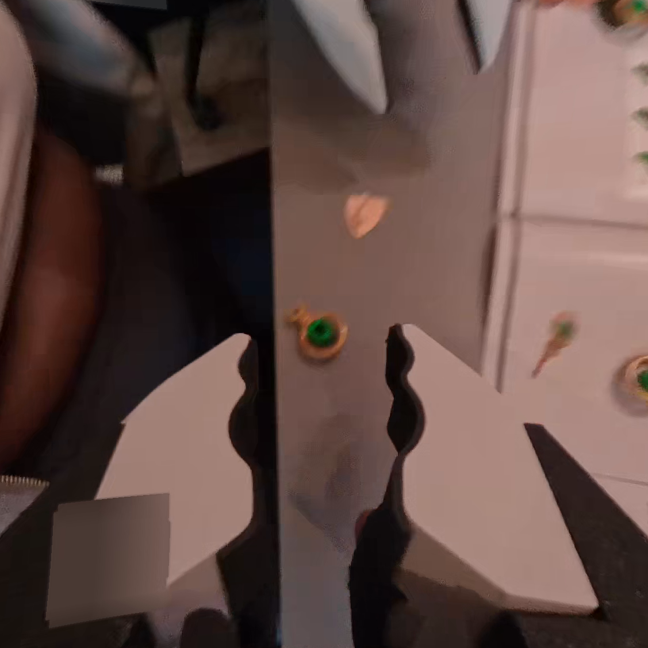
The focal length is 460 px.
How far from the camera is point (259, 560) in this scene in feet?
0.233

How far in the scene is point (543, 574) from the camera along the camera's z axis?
0.061 m

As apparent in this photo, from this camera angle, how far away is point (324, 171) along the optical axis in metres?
0.215

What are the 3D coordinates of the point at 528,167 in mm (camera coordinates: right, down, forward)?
(85, -64, 200)

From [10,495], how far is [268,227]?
0.796 feet

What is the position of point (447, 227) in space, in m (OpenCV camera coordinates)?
(0.051, -0.038, 0.196)

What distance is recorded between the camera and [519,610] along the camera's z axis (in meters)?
0.057

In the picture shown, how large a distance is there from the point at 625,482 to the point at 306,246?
14.9 cm

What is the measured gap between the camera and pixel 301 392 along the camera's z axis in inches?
7.04

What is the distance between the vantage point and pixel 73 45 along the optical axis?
12.05 inches

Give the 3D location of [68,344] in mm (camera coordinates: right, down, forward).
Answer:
(-127, 11, 233)

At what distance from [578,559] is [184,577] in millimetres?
56

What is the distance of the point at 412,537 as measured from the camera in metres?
0.067

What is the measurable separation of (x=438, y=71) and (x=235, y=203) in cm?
18.8

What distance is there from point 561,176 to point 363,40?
9.4 centimetres

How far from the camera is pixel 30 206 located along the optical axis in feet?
0.787

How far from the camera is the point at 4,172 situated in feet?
0.712
